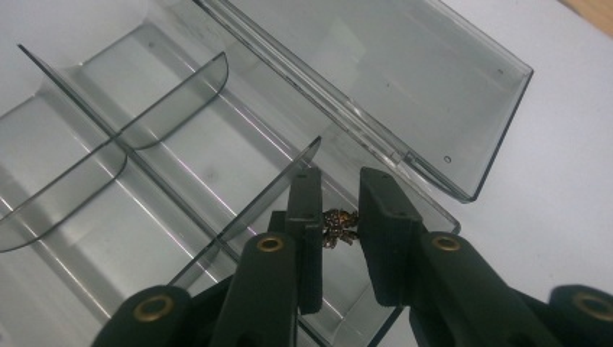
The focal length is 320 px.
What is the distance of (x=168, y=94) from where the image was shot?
131mm

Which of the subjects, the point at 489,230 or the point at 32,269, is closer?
the point at 32,269

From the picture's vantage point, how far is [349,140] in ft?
0.412

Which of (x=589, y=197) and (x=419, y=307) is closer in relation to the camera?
(x=419, y=307)

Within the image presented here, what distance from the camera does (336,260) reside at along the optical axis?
143mm

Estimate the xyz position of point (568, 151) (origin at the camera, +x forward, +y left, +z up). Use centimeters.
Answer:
(17.5, -14.8, 1.2)

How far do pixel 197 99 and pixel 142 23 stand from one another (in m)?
0.062

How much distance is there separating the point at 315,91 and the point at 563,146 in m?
0.153

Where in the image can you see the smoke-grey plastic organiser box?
(145, 145)

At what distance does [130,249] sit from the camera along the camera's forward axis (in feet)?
0.443

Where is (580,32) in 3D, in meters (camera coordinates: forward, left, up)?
(0.203, -0.178, 0.091)

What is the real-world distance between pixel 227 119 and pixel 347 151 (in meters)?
0.064

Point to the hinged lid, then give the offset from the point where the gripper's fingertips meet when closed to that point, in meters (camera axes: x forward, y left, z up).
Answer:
[404, 80], offset (0.064, -0.046, 0.059)

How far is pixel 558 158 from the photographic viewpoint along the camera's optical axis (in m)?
0.173

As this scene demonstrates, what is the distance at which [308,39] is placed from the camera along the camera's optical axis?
0.585 ft

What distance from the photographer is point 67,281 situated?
0.423 ft

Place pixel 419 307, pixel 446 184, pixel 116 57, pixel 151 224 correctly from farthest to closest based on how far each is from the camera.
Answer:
pixel 116 57
pixel 151 224
pixel 446 184
pixel 419 307

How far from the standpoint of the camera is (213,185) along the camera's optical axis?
0.146 meters

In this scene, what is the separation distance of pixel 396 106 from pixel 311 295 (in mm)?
125
